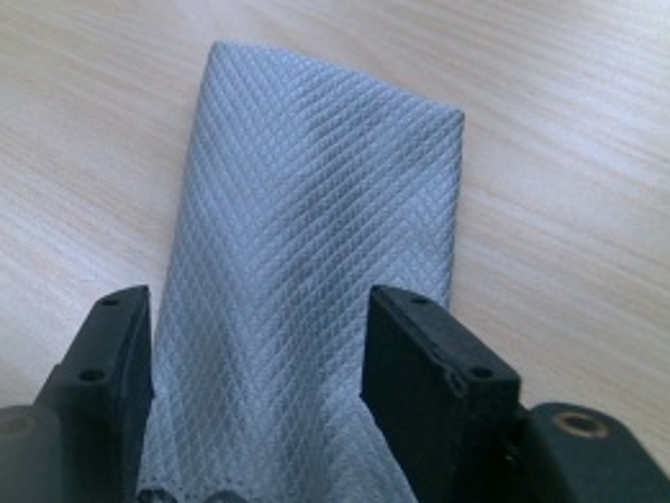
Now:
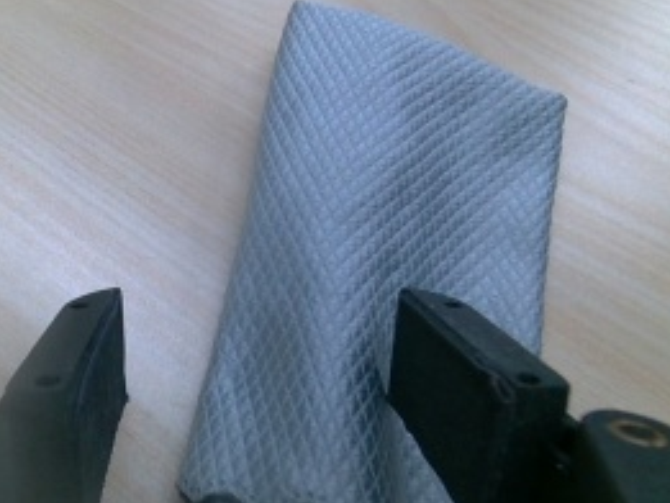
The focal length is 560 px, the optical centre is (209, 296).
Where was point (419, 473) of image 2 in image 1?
[336, 458]
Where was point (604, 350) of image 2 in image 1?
[511, 337]
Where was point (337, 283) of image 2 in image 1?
[251, 291]
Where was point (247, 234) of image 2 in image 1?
[175, 253]
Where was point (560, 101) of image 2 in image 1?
[458, 115]
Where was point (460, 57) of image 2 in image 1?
[363, 82]
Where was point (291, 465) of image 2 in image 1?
[214, 457]
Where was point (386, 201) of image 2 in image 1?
[297, 215]
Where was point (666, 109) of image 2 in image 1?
[562, 116]
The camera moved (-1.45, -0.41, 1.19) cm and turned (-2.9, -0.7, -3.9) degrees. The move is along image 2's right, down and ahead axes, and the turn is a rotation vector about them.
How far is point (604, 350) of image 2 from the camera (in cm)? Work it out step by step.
In image 1: (511, 337)
Lens distortion: small
Corrected for the turn = (511, 337) rotated by (2.9, 0.7, 3.9) degrees = (516, 330)
Shift in x = 516 - 604 = -88 px
Pixels from centre = 516 - 209 = 307 px
Depth = (focal length × move right - pixels from centre × move ahead) / shift = (560 × (-1.45) - 307 × 1.19) / (-88) = (-812 - 365.33) / (-88) = -1177.33 / (-88) = 13.4 cm
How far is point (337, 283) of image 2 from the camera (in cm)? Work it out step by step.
In image 1: (251, 291)
Lens distortion: small
Corrected for the turn = (251, 291) rotated by (2.9, 0.7, 3.9) degrees = (259, 266)
Shift in x = 259 - 337 = -78 px
Pixels from centre = 259 - 209 = 50 px
Depth = (focal length × move right - pixels from centre × move ahead) / shift = (560 × (-1.45) - 50 × 1.19) / (-78) = (-812 - 59.5) / (-78) = -871.5 / (-78) = 11.2 cm
